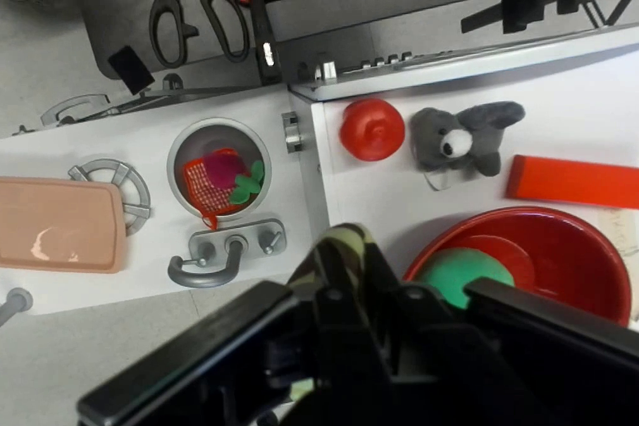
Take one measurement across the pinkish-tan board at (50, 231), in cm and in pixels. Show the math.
True size ~ 15.0 cm
Edges: (49, 270), (53, 179)
Size in pixels = sqrt((53 - 49)**2 + (270 - 179)**2) = 91 px
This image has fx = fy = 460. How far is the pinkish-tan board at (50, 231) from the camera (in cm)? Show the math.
Depth = focal length * true size / size in pixels = 460 * 15.0 / 91 = 75.8 cm
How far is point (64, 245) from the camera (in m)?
0.740
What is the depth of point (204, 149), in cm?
73.9
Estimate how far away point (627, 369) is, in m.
0.095
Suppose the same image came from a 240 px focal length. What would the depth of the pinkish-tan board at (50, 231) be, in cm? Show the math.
Depth = focal length * true size / size in pixels = 240 * 15.0 / 91 = 39.6 cm
